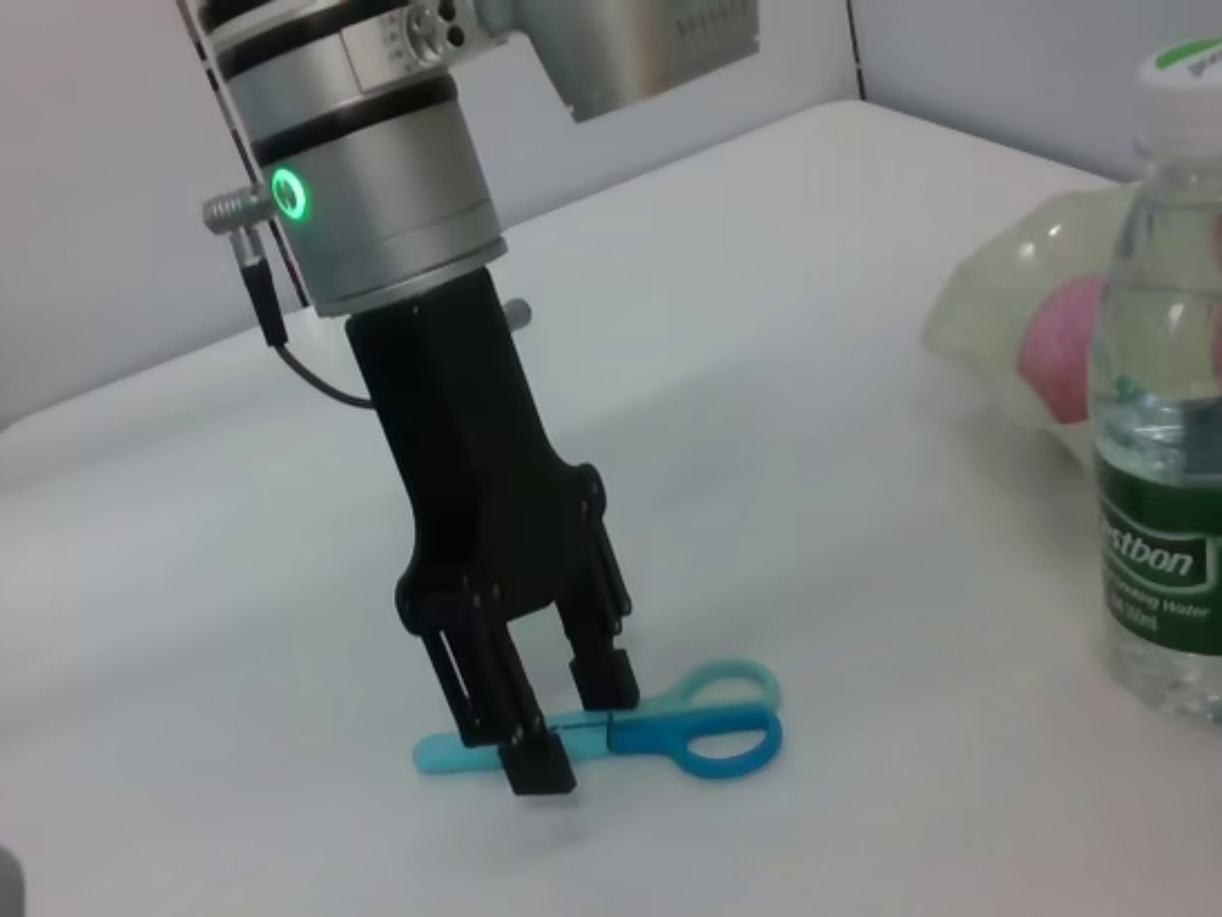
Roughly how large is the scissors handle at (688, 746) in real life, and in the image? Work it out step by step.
Physical span ≈ 4.6 cm
Edges: (635, 753), (781, 735)
Apparent span = sqrt((781 - 635)^2 + (753 - 735)^2) = 147 px
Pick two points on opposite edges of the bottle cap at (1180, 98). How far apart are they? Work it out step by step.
Physical span ≈ 2.6 cm
Edges: (1180, 45), (1180, 157)
Apparent span = 157 - 45 = 112 px
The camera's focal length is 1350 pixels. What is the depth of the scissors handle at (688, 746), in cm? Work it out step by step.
Distance = focal length * physical span / apparent span = 1350 * 4.6 / 147 = 42.2 cm
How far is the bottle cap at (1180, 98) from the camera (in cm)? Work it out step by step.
Distance = focal length * physical span / apparent span = 1350 * 2.6 / 112 = 31.3 cm
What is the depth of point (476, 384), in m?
0.358
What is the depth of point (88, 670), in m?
0.563
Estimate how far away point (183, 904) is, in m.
0.430
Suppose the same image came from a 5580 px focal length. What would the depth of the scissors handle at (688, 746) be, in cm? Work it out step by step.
Distance = focal length * physical span / apparent span = 5580 * 4.6 / 147 = 174.6 cm
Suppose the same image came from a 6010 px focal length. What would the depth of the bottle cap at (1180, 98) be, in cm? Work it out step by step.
Distance = focal length * physical span / apparent span = 6010 * 2.6 / 112 = 139.5 cm
